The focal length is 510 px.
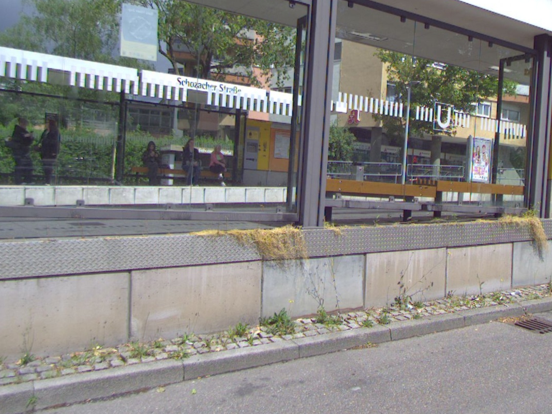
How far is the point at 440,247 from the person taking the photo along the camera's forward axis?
230 inches

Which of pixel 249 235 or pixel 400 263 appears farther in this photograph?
pixel 400 263

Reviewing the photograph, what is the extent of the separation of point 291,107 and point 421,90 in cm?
2649

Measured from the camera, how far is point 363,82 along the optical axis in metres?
33.7

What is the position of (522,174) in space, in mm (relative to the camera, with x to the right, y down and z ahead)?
(3356, -429, 6710)

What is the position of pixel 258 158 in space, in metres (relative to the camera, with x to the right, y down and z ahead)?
(-0.54, -1.55, 16.67)

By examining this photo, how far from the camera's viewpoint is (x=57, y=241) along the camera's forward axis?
4.00 m

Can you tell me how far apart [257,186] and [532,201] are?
8.72 metres

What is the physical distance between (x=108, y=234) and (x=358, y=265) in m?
2.52

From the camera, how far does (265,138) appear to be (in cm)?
1677

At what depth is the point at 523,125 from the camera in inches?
278

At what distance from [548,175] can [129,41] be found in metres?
5.67

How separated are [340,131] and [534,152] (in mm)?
22845

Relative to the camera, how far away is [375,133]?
110 feet

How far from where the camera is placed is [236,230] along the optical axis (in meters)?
4.66

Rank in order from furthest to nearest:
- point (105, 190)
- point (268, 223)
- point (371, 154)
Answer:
1. point (371, 154)
2. point (105, 190)
3. point (268, 223)

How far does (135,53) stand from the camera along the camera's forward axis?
4.20 meters

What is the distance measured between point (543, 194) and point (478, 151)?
1579 centimetres

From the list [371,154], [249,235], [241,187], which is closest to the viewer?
[249,235]

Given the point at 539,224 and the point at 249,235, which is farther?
the point at 539,224

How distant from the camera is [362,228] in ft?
17.5

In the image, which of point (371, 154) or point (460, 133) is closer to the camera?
point (371, 154)

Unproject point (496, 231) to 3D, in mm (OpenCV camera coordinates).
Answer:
(2806, 292, 6318)
